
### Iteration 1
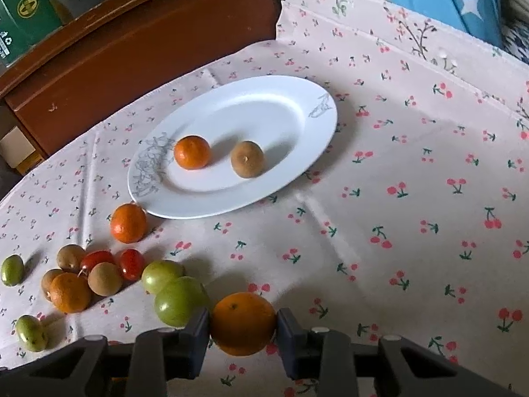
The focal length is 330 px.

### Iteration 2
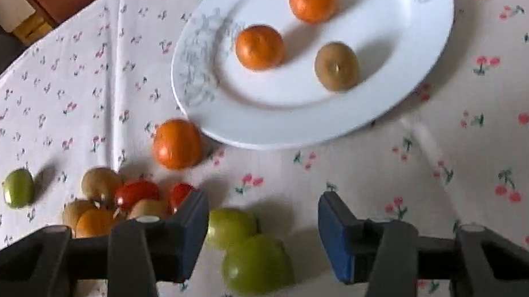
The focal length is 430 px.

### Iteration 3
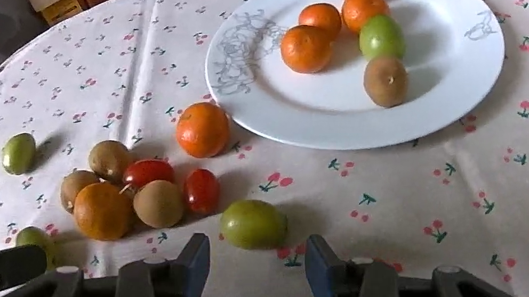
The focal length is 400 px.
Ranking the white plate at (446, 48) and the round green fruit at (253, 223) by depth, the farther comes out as the white plate.
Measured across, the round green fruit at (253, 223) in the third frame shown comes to 32 mm.
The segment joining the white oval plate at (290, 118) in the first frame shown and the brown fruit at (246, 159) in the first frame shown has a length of 80 mm.
